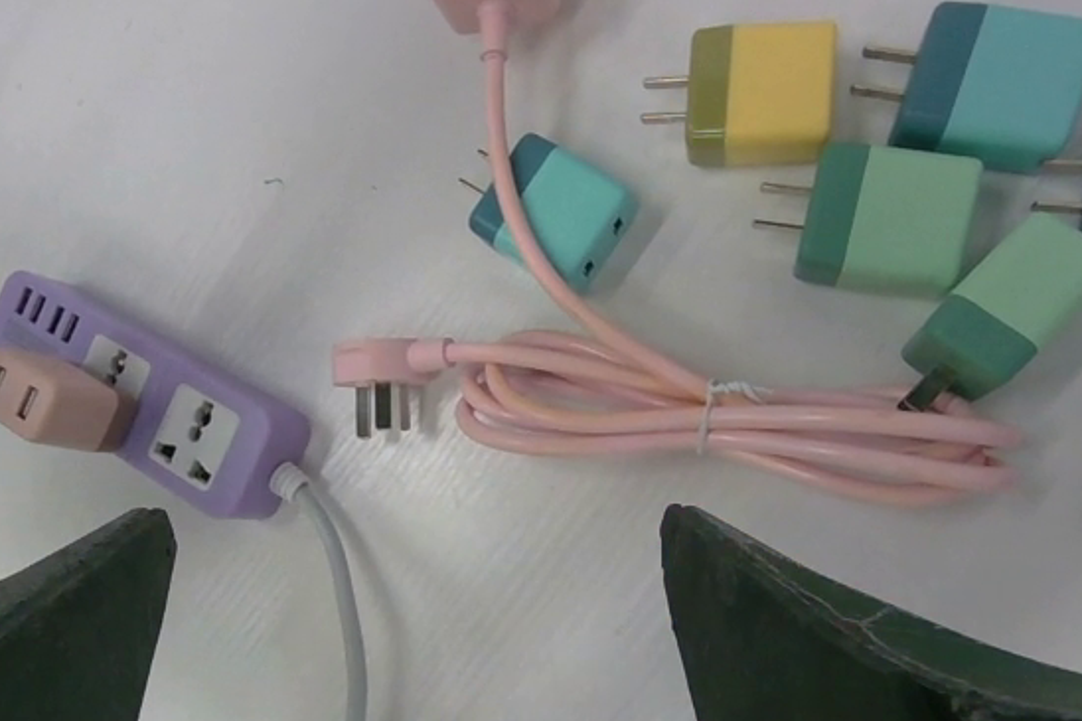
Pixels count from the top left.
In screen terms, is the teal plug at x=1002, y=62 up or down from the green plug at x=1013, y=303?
Up.

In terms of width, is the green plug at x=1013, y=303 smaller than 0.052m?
Yep.

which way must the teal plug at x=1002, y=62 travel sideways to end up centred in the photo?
Left.

